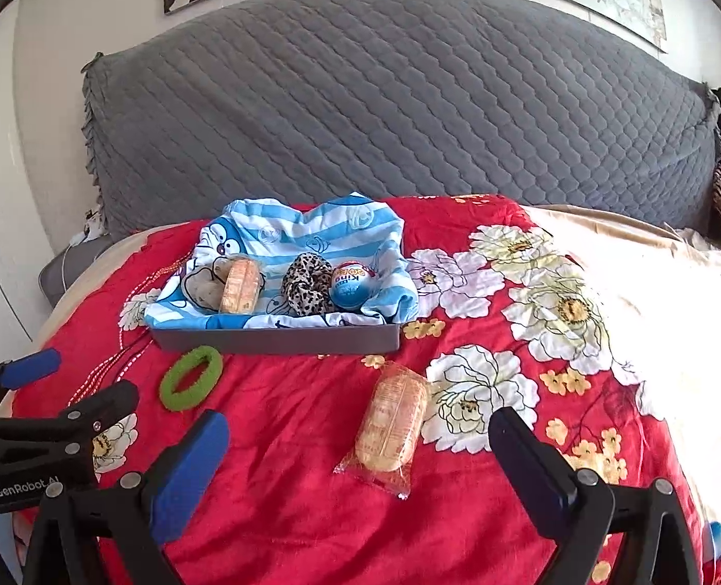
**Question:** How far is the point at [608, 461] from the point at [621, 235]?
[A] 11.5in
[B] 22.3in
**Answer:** [B]

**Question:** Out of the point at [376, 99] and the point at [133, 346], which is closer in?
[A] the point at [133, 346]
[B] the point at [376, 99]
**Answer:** [A]

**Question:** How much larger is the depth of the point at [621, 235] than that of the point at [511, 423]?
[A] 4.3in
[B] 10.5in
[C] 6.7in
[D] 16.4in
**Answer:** [D]

